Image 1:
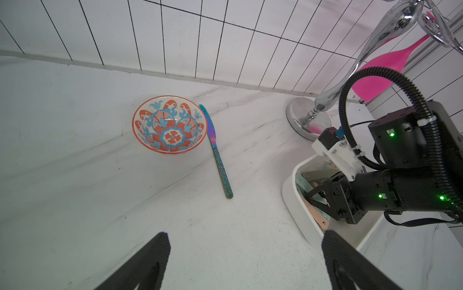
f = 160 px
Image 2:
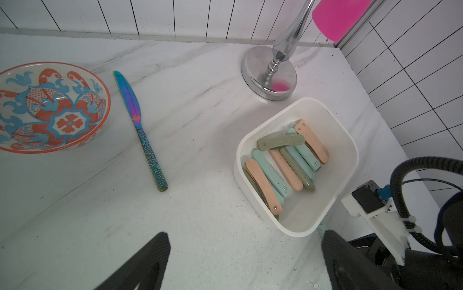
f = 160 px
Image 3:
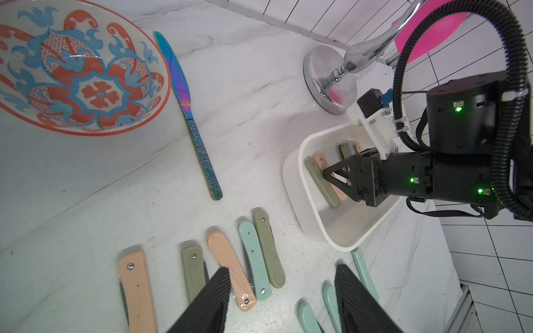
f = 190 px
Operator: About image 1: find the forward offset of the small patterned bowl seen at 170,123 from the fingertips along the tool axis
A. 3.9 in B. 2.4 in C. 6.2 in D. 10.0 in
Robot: D
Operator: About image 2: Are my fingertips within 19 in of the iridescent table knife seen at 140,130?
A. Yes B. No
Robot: A
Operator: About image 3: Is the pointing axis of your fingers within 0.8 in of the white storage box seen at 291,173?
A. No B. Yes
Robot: A
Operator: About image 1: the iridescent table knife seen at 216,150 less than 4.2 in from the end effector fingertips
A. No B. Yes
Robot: A
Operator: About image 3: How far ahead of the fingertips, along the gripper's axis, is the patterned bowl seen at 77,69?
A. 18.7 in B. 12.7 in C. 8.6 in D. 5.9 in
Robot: D
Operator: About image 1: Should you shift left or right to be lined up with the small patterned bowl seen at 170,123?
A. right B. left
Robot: B
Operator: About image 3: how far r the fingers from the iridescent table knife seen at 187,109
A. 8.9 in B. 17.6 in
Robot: A
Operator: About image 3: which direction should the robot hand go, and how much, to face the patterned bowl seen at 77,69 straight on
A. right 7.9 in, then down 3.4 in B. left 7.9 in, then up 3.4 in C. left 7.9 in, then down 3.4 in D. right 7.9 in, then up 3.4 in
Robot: B
